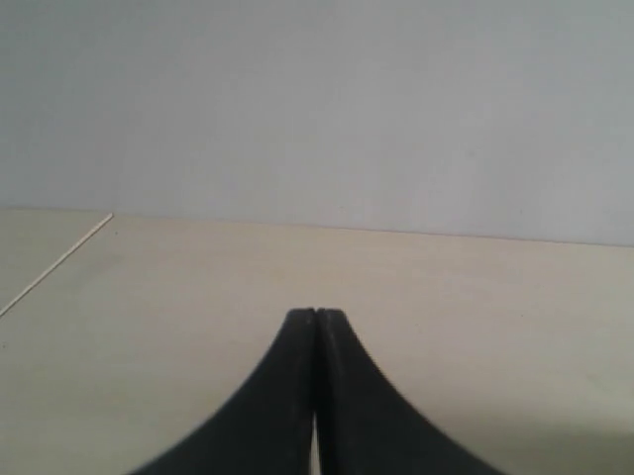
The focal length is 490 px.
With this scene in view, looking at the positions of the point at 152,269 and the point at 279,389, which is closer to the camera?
the point at 279,389

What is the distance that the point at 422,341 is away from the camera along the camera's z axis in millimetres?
490

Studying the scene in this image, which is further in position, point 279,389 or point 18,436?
point 18,436

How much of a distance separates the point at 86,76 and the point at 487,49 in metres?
0.502

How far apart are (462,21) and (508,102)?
0.117 meters

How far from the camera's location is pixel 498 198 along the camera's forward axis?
2.205ft

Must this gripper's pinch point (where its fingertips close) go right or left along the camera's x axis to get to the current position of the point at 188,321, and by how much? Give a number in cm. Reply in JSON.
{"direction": "left", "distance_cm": 13.3}

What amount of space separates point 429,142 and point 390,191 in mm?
86

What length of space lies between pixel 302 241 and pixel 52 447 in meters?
0.379

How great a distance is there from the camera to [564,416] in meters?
0.411

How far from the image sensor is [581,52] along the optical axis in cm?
57.1

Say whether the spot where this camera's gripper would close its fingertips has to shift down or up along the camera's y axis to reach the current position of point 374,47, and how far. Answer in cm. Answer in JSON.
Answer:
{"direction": "up", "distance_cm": 23.2}

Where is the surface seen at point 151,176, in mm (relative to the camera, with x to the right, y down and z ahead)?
(-236, -56, 705)

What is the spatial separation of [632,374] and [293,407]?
0.500m

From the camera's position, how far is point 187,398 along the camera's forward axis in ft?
1.365

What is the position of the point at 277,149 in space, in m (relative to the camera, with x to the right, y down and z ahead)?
(-0.051, -0.089, 0.665)

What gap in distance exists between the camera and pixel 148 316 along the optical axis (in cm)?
51.5

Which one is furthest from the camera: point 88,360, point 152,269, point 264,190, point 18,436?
point 264,190

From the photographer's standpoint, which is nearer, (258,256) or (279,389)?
(279,389)

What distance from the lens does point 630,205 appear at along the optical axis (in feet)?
2.162

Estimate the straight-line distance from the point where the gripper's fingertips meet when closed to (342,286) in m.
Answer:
0.460

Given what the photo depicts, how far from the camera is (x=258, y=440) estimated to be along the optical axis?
0.065 m

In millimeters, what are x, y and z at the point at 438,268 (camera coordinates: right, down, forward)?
(156, 68, 618)

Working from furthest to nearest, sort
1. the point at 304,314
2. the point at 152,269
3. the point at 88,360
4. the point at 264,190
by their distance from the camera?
the point at 264,190 > the point at 152,269 > the point at 88,360 > the point at 304,314

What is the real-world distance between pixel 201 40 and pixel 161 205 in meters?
0.253

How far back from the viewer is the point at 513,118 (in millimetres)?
616

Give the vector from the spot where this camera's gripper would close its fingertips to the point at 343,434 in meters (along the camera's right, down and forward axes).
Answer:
(0.002, -0.002, -0.052)
